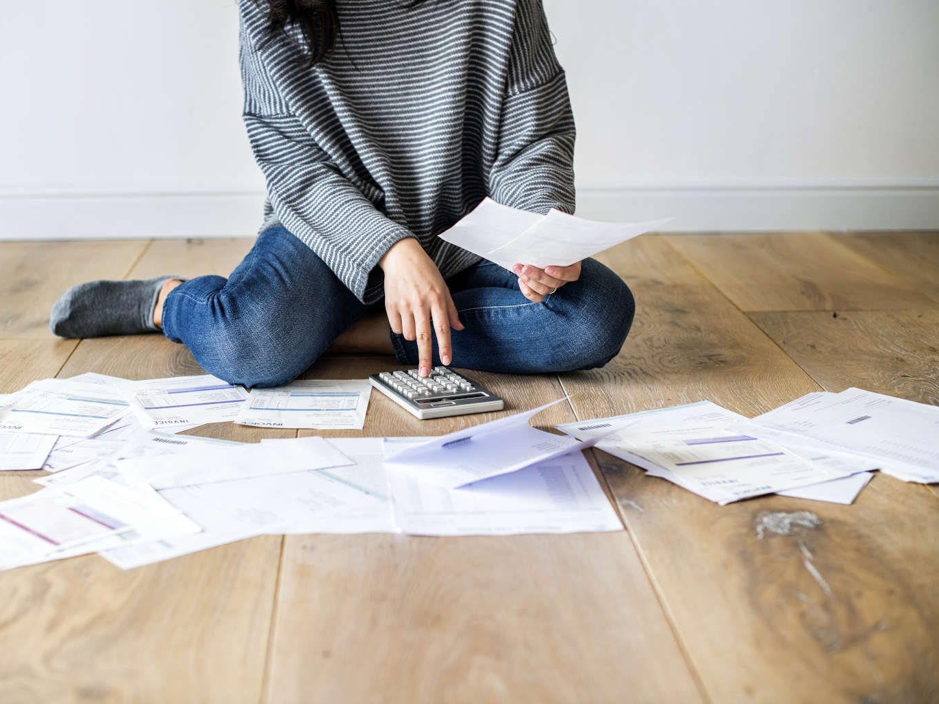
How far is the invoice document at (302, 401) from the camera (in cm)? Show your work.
Edges: (243, 404), (368, 404)
Actual size: about 17.3 cm
Size in the image = 368 - 243 = 125 px
Focal length: about 810 px
Depth = focal length * actual size / size in the image = 810 * 17.3 / 125 = 112.1 cm
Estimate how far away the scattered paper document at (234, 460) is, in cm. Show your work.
Edges: (123, 470), (329, 443)
Actual size: about 24.2 cm
Size in the image = sqrt((329 - 123)^2 + (470 - 443)^2) = 208 px
Depth = focal length * actual size / size in the image = 810 * 24.2 / 208 = 94.2 cm
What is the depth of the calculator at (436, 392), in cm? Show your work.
Edges: (369, 376), (503, 406)
Actual size: about 18.8 cm
Size in the image = sqrt((503 - 369)^2 + (406 - 376)^2) = 137 px
Depth = focal length * actual size / size in the image = 810 * 18.8 / 137 = 111.2 cm
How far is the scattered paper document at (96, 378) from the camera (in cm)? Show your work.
Edges: (68, 380), (132, 380)
Actual size: about 9.8 cm
Size in the image = 132 - 68 = 64 px
Depth = focal length * actual size / size in the image = 810 * 9.8 / 64 = 124.0 cm
